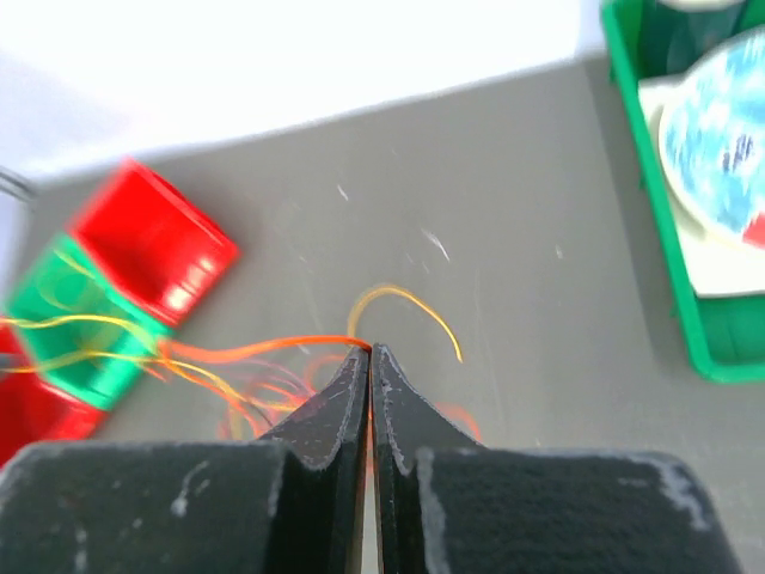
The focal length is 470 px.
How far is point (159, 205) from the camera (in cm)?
61.7
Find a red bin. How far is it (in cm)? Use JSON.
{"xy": [155, 245], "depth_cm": 62.2}
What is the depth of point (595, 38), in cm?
51.1
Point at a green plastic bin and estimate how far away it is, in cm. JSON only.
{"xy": [723, 329], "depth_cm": 37.9}
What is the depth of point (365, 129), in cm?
57.2
